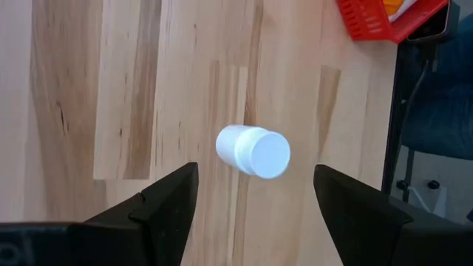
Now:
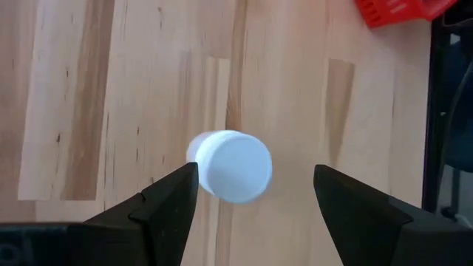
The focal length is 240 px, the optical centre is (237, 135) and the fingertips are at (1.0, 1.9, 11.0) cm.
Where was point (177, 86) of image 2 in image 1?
[208, 89]
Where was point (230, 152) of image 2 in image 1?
[264, 145]
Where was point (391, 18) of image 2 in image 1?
[369, 37]
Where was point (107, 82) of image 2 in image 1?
[156, 86]
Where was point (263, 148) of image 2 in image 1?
[285, 143]
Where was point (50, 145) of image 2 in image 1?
[115, 138]
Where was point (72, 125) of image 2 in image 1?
[131, 121]
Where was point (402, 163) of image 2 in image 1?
[371, 147]
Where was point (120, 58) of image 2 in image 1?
[165, 67]
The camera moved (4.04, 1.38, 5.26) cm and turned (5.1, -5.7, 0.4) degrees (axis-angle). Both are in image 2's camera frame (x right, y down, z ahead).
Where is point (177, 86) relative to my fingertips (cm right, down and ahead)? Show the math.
In image 1: (208, 89)
Lens distortion: small
Without the rotation = (208, 89) rotated by (-5.1, 5.7, -0.4) degrees = (232, 111)
Disparity in x = 232 − 177 = 55 px
Pixels from centre = 232 − 237 = -5 px
Depth = (focal length × move right − pixels from centre × move ahead) ÷ disparity = (240 × 4.04 − (-5) × 5.26) ÷ 55 = (969.6 − (-26.3)) ÷ 55 = 995.9 ÷ 55 = 18.1 cm
Right of the camera = (x − centre x) × depth ÷ focal length = (177 − 237) × 18.1 ÷ 240 = -4.5 cm
Down from the camera = (y − centre y) × depth ÷ focal length = (86 − 135) × 18.1 ÷ 240 = -3.7 cm
From the fingertips = (right, down, depth) − fingertips = (-4.5, -3.7, 18.1) − (1.0, 1.9, 11.0) = (-5.5, -5.6, 7.1) cm
Is that point where the fingertips would close? no
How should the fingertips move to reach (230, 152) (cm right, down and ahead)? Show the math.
In image 1: (264, 145)
Lens distortion: small
Without the rotation = (264, 145) rotated by (-5.1, 5.7, -0.4) degrees = (289, 167)
Disparity in x = 289 − 230 = 59 px
Pixels from centre = 289 − 237 = 52 px
Depth = (focal length × move right − pixels from centre × move ahead) ÷ disparity = (240 × 4.04 − 52 × 5.26) ÷ 59 = (969.6 − 273.52) ÷ 59 = 696.08 ÷ 59 = 11.8 cm
Right of the camera = (x − centre x) × depth ÷ focal length = (230 − 237) × 11.8 ÷ 240 = -0.3 cm
Down from the camera = (y − centre y) × depth ÷ focal length = (152 − 135) × 11.8 ÷ 240 = 0.8 cm
From the fingertips = (right, down, depth) − fingertips = (-0.3, 0.8, 11.8) − (1.0, 1.9, 11.0) = (-1.3, -1.1, 0.8) cm
Is that point where the fingertips would close? maybe
